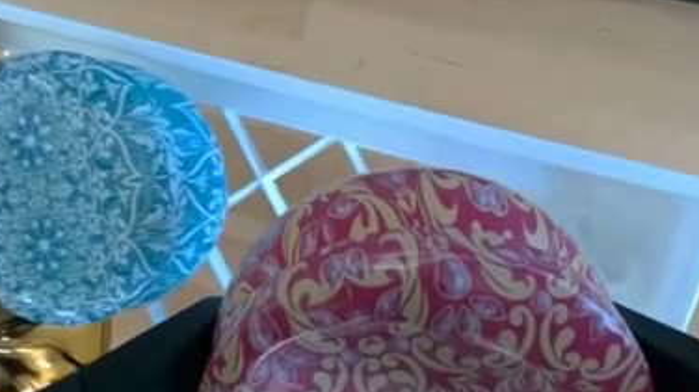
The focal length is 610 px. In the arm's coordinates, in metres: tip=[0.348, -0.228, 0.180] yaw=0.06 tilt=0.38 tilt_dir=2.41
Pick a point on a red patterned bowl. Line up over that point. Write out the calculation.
Red patterned bowl: at (426, 355)
Spot straight below the gripper: (415, 328)
Offset right in the image ≈ 0.006 m
Offset up in the image ≈ 0.004 m
Image right, in the arm's axes = (cos(yaw), sin(yaw)) = (cos(0.06), sin(0.06)) = (0.998, 0.060)
Image up, in the arm's axes = (-sin(yaw), cos(yaw)) = (-0.060, 0.998)
Move = offset right * image right + offset up * image up = 0.006 * (0.998, 0.060) + 0.004 * (-0.060, 0.998) = (0.006, 0.004) m
Target = tip + move = (0.348, -0.228) + (0.006, 0.004) = (0.354, -0.224) m
Distance to move = sqrt(0.006^2 + 0.004^2) = 0.007 m
Lined up to begin with (within 0.02 m)? 0.007 < 0.02, so yes
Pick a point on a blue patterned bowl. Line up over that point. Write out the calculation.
Blue patterned bowl: at (84, 188)
Spot straight below the gripper: (415, 328)
Offset right in the image ≈ -0.072 m
Offset up in the image ≈ 0.024 m
Image right, in the arm's axes = (cos(yaw), sin(yaw)) = (cos(0.06), sin(0.06)) = (0.998, 0.060)
Image up, in the arm's axes = (-sin(yaw), cos(yaw)) = (-0.060, 0.998)
Move = offset right * image right + offset up * image up = -0.072 * (0.998, 0.060) + 0.024 * (-0.060, 0.998) = (-0.073, 0.020) m
Target = tip + move = (0.348, -0.228) + (-0.073, 0.020) = (0.275, -0.208) m
Distance to move = sqrt((-0.073)^2 + 0.020^2) = 0.076 m
Lined up to begin with (within 0.02 m)? 0.076 >= 0.02, so no
